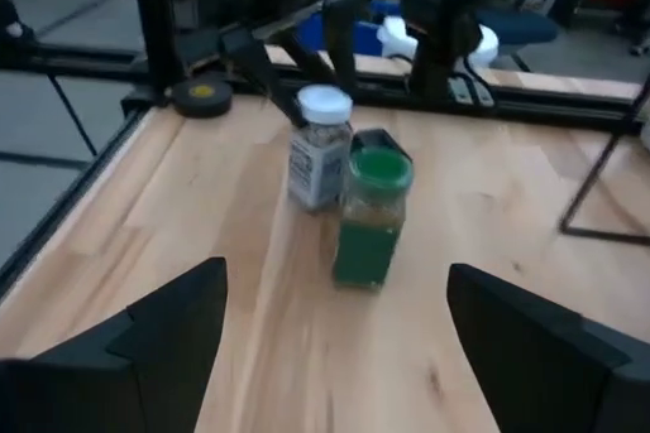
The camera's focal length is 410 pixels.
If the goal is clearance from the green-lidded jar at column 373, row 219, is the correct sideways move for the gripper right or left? left
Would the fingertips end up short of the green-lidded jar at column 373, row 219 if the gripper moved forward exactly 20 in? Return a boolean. False
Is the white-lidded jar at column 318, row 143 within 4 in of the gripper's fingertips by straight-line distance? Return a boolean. False
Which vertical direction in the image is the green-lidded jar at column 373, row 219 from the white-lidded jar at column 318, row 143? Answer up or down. down
